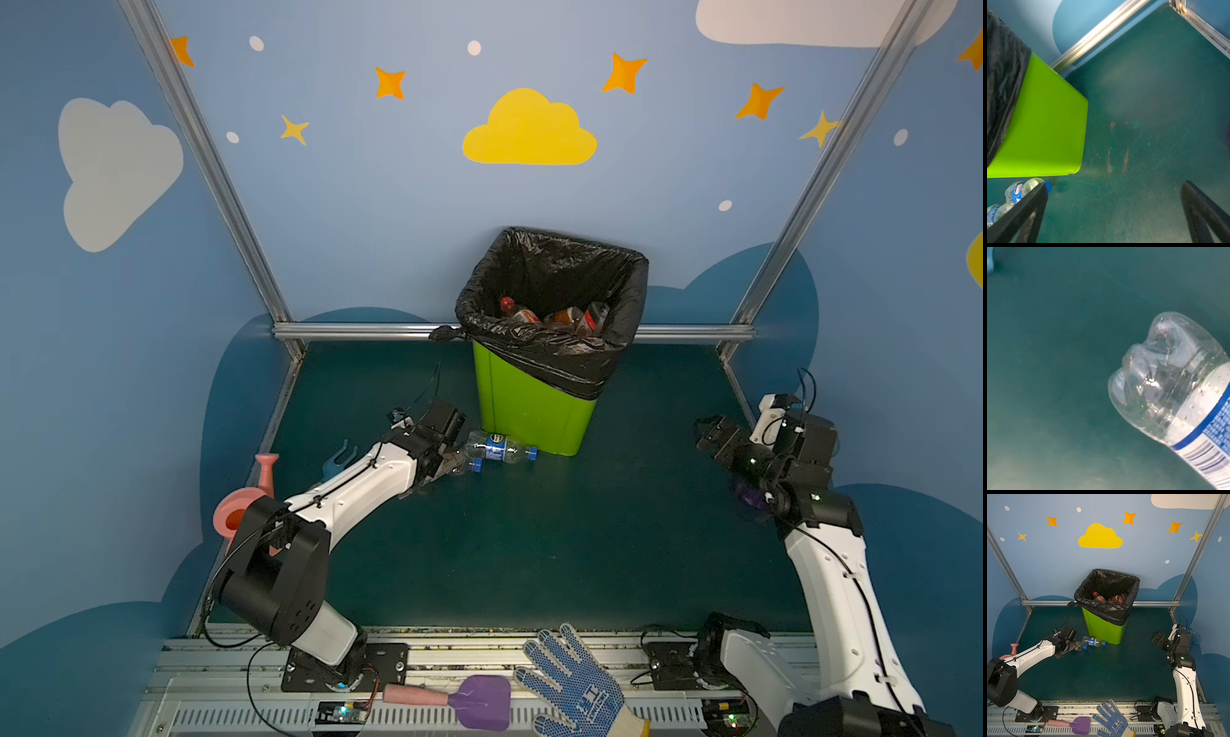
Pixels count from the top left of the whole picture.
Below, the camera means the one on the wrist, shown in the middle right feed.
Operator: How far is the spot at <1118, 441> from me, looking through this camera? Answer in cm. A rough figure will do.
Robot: 17 cm from the camera.
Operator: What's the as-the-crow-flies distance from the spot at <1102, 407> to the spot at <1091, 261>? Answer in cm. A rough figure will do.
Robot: 9 cm
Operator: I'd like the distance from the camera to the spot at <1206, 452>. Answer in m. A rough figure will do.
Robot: Approximately 0.11 m.
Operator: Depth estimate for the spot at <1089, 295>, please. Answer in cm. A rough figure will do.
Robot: 18 cm or so.
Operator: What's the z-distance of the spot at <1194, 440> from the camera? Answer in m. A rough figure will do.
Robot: It's about 0.11 m away.
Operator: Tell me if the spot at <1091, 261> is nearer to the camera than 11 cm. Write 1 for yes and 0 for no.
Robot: 0
